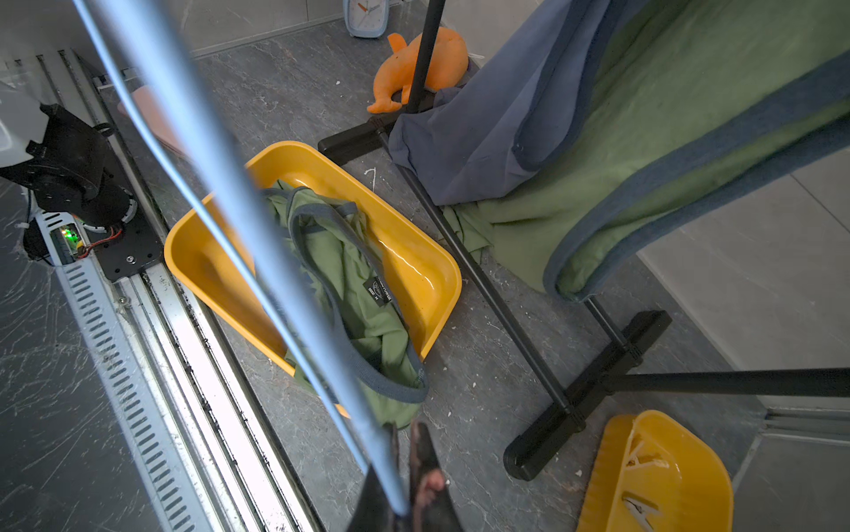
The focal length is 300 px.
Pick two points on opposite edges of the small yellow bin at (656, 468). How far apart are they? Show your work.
Actual span: about 18.8 cm
Edges: (593, 471), (726, 471)
Span in pixels = 726 - 593 = 133 px
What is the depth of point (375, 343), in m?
0.36
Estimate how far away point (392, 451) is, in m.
0.07
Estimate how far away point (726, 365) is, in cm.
57.3
